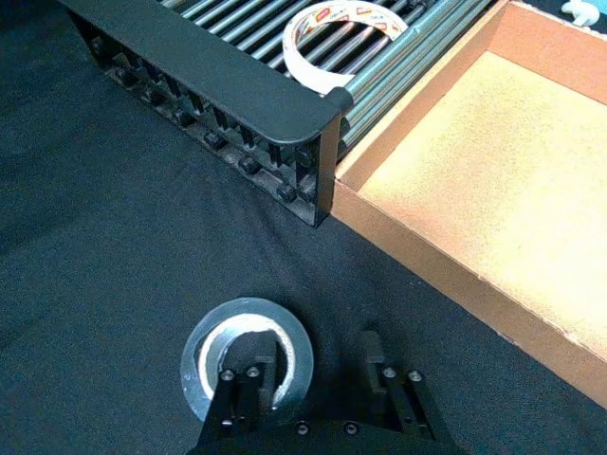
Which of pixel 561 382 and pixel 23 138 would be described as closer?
pixel 561 382

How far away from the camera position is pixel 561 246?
21.0 cm

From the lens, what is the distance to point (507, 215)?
22.0 centimetres

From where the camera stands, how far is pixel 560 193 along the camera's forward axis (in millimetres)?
226

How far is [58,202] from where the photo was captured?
0.758ft

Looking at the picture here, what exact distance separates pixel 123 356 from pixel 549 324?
198 mm

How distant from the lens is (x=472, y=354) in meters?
0.185

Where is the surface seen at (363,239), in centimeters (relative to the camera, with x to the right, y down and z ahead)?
(3.3, 0.4, 21.5)

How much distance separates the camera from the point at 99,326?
19.5 centimetres

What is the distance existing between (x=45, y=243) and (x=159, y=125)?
0.343ft

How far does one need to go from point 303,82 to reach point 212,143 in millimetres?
76

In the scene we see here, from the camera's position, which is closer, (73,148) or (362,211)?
(362,211)

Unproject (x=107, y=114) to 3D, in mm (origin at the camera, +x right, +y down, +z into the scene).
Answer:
(-142, -85, 265)

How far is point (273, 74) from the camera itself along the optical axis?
0.155m

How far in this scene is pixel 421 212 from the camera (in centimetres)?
22.2

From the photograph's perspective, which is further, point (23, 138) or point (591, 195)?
point (23, 138)

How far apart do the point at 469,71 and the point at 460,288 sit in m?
0.182

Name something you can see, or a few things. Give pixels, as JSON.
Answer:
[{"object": "silver tape", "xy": [246, 358]}]
